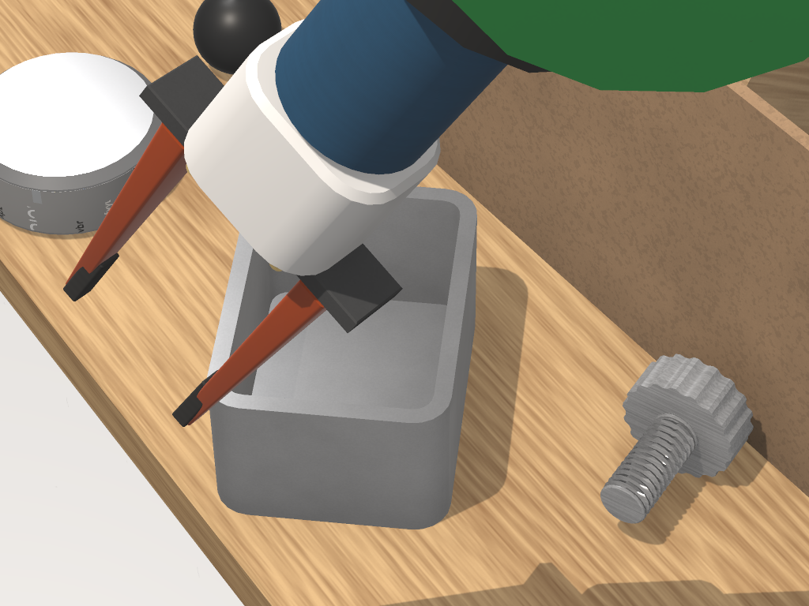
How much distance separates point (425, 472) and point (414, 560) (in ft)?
0.13

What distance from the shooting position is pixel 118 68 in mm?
1146

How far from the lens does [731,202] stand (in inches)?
38.29

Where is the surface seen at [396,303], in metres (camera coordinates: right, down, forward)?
(-0.003, 0.000, 1.095)

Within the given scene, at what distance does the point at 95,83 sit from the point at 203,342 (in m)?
0.13

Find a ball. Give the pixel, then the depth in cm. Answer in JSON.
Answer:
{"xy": [233, 30], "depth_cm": 116.4}

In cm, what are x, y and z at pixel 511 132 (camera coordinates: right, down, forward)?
(4.4, -7.0, 108.5)

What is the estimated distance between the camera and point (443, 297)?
109.1cm

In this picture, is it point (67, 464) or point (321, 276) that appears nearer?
point (321, 276)

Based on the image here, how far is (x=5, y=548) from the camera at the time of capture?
6.112 feet

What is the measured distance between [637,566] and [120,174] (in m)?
0.28

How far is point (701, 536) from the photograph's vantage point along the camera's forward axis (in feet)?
3.33

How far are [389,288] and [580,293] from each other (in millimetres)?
386

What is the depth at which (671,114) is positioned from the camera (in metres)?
0.98

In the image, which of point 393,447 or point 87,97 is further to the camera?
point 87,97

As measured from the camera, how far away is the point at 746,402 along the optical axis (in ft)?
3.39

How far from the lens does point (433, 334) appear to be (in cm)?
108.3

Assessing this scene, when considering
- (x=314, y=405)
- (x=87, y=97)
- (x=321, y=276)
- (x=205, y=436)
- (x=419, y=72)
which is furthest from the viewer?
(x=87, y=97)

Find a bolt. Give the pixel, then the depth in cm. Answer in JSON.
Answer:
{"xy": [675, 432], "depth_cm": 100.8}
